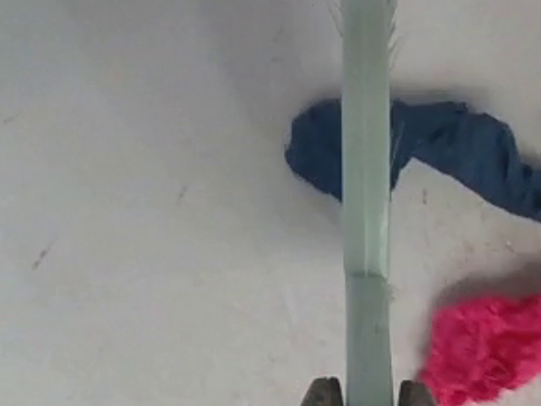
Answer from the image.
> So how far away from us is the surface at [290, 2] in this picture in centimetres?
30.5
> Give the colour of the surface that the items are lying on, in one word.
White
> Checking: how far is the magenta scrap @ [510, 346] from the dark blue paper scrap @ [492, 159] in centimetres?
7.3
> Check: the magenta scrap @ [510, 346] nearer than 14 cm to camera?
nope
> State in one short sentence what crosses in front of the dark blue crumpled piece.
A long pale green strip crosses in front of it.
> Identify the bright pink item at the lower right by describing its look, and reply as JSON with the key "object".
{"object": "crumpled pink scrap"}
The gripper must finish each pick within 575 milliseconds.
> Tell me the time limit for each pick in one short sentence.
Each pick must be finished within 575 milliseconds.
